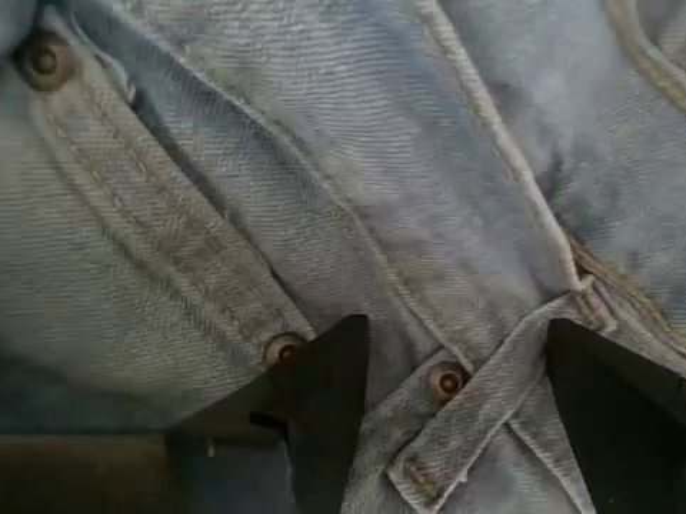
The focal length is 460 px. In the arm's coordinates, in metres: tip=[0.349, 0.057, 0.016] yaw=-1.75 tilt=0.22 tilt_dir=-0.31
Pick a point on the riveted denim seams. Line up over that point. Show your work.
Riveted denim seams: pixel (446, 377)
Spot straight below the gripper: (456, 337)
Error right in the picture ~ -0.003 m
Error up in the picture ~ -0.009 m
Picture right, in the arm's axes = (cos(yaw), sin(yaw)) = (cos(-1.75), sin(-1.75)) = (-0.178, -0.984)
Picture up, in the arm's axes = (-sin(yaw), cos(yaw)) = (0.984, -0.178)
Move = error right * picture right + error up * picture up = -0.003 * (-0.178, -0.984) + (-0.009) * (0.984, -0.178) = (-0.008, 0.005) m
Goal = tip + move = (0.349, 0.057) + (-0.008, 0.005) = (0.341, 0.062) m
Distance to move = sqrt((-0.008)**2 + 0.005**2) = 0.009 m
Lined up before the move (within 0.02 m)? 0.009 < 0.02, so yes
